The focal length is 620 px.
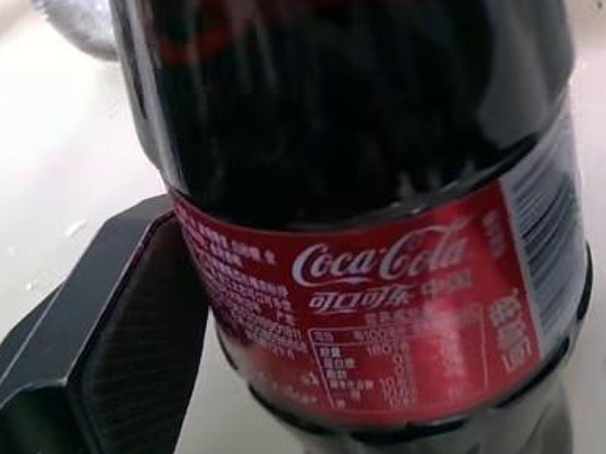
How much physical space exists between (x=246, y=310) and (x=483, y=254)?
28mm

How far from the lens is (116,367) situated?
6.6 cm

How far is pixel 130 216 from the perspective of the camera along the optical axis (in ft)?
0.27

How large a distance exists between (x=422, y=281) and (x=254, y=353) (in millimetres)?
24

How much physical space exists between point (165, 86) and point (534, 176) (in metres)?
0.04

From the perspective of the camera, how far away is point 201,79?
64 millimetres

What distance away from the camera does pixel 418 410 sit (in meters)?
0.07

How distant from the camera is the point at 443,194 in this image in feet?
0.20

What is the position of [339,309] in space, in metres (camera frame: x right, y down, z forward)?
(0.004, 0.009, 0.067)

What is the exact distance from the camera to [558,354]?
8.1 centimetres

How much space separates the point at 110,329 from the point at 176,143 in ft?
0.07

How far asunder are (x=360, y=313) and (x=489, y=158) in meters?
0.02

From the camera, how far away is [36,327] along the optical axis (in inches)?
2.63

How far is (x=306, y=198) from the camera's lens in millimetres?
63

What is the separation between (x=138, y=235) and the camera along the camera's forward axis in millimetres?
77

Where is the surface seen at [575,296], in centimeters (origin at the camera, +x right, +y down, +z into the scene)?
(3.8, 1.0, 8.3)

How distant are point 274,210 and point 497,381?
0.03 m

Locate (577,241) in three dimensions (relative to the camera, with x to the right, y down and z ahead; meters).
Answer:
(0.037, 0.002, 0.080)
